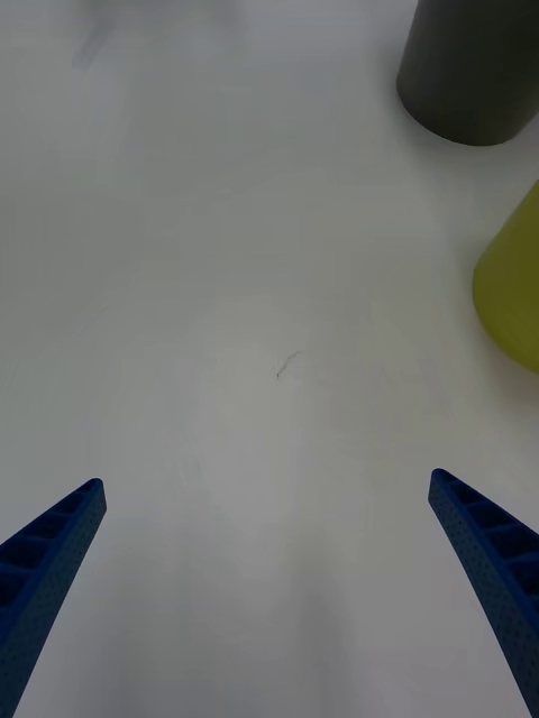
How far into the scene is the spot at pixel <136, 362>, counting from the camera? 0.351 metres or so.
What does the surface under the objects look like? A plain, smooth, whitish-gray surface
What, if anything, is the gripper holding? The gripper isn't holding anything.
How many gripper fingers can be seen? Two
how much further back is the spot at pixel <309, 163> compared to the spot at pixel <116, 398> Something like 0.113 metres.
